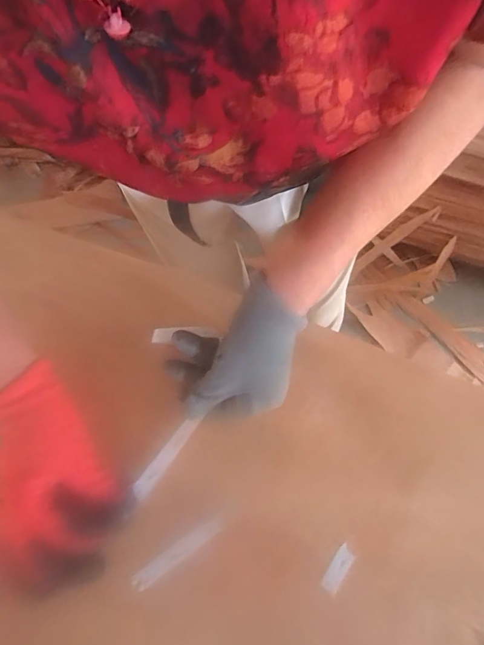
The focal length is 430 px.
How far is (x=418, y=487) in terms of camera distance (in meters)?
0.36

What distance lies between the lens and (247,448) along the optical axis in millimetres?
394

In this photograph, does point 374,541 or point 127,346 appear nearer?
point 374,541

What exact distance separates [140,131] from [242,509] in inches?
11.88

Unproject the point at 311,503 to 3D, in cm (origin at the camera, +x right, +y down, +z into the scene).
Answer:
(5.9, 15.3, 36.7)

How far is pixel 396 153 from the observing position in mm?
301

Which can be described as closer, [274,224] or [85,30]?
[85,30]

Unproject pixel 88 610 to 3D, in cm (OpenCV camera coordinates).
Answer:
(-12.2, 22.9, 34.4)

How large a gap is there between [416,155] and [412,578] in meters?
0.31

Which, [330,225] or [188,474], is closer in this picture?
[330,225]

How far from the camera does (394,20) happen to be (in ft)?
0.64

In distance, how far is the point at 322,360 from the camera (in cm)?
43.1

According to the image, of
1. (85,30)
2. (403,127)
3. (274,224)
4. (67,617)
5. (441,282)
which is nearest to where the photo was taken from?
(85,30)

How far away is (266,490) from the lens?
377 mm

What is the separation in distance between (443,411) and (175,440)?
247 millimetres

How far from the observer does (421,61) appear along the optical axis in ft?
0.69

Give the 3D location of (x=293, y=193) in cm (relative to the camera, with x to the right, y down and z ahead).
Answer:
(5.8, -14.4, 48.3)

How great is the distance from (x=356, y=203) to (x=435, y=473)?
0.23 meters

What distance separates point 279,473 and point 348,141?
10.73 inches

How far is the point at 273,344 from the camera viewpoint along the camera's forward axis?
1.112 feet

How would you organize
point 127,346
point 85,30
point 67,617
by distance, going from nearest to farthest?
point 85,30
point 67,617
point 127,346

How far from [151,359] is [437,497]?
285 millimetres

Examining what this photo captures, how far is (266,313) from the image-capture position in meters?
0.34
